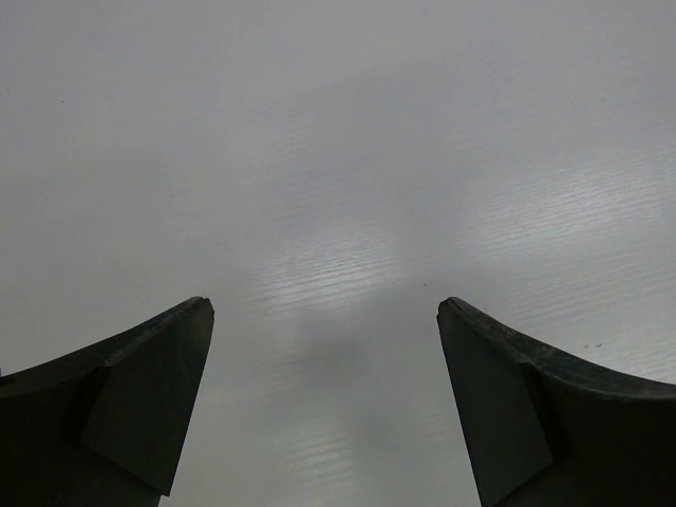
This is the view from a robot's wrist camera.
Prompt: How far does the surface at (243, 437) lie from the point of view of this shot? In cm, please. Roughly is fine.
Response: Roughly 25 cm.

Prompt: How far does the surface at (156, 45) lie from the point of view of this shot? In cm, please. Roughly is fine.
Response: Roughly 27 cm.

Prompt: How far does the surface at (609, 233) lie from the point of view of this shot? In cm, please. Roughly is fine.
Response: Roughly 24 cm.

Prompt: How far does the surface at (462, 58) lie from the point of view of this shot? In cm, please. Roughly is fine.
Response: Roughly 25 cm.

